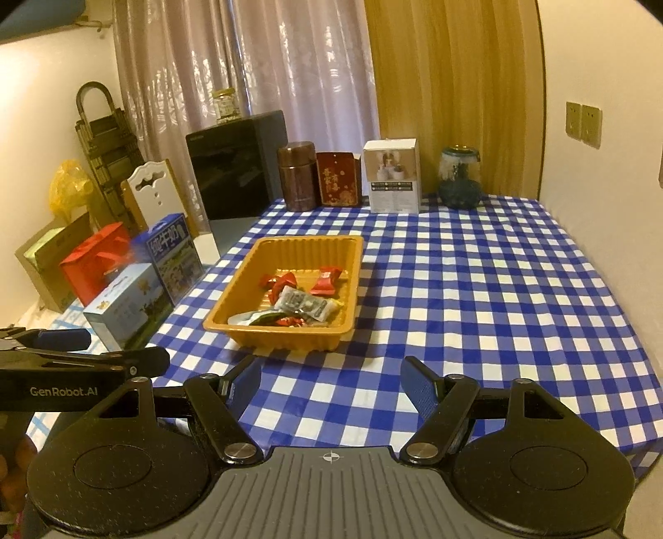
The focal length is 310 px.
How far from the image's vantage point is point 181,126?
5.703 feet

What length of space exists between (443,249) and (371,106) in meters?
1.255

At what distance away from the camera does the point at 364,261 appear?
2.084ft

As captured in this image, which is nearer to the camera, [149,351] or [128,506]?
[128,506]

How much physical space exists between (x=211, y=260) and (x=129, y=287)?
52.7cm

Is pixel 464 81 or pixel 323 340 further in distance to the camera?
pixel 464 81

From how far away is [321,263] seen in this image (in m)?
0.617

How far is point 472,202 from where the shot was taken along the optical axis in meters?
0.760

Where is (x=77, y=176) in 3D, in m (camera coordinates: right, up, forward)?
(-1.574, 0.691, 1.350)

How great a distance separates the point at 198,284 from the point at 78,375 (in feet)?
1.830

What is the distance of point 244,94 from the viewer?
1.548 m

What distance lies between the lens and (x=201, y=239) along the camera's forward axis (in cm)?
166.3

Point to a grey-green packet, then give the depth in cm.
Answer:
(305,305), 48.9 cm

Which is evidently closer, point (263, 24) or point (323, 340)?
point (323, 340)

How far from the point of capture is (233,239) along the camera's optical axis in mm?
1239

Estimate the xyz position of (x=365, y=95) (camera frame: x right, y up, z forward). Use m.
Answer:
(0.190, 1.042, 1.446)

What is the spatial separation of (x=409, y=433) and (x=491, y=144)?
0.818m

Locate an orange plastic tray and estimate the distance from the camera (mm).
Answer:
(249,270), 552 mm

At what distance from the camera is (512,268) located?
1.774 feet
